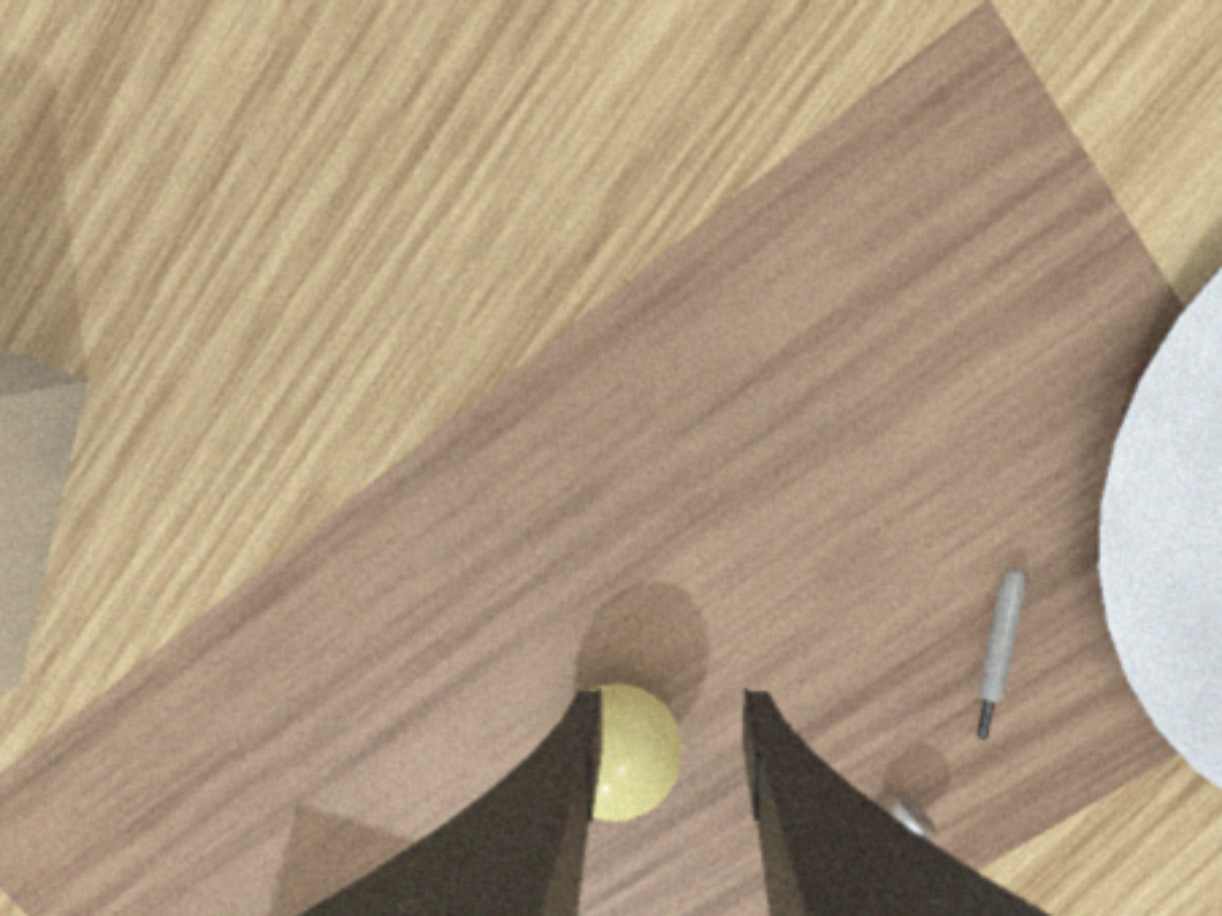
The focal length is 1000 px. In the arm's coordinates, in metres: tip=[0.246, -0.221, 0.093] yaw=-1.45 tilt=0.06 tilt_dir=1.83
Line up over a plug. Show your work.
Plug: at (1001, 646)
Spot straight below the gripper: (695, 533)
Gap right in the picture ≈ 0.092 m
Gap up in the picture ≈ -0.032 m
Picture right, in the arm's axes = (cos(yaw), sin(yaw)) = (cos(-1.45), sin(-1.45)) = (0.121, -0.993)
Picture up, in the arm's axes = (-sin(yaw), cos(yaw)) = (0.993, 0.121)
Move = gap right * picture right + gap up * picture up = 0.092 * (0.121, -0.993) + (-0.032) * (0.993, 0.121) = (-0.021, -0.095) m
Goal = tip + move = (0.246, -0.221) + (-0.021, -0.095) = (0.225, -0.316) m
Length of the move = sqrt((-0.021)^2 + (-0.095)^2) = 0.097 m
Lined up to begin with (within 0.02 m)? 0.097 >= 0.02, so no
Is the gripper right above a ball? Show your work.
Ball: at (635, 752)
Spot straight below the gripper: (695, 533)
Gap right in the picture ≈ -0.016 m
Gap up in the picture ≈ -0.055 m
Picture right, in the arm's axes = (cos(yaw), sin(yaw)) = (cos(-1.45), sin(-1.45)) = (0.121, -0.993)
Picture up, in the arm's axes = (-sin(yaw), cos(yaw)) = (0.993, 0.121)
Move = gap right * picture right + gap up * picture up = -0.016 * (0.121, -0.993) + (-0.055) * (0.993, 0.121) = (-0.057, 0.009) m
Goal = tip + move = (0.246, -0.221) + (-0.057, 0.009) = (0.189, -0.212) m
Length of the move = sqrt((-0.057)^2 + 0.009^2) = 0.058 m
Lined up (within 0.02 m)? 0.058 >= 0.02, so no
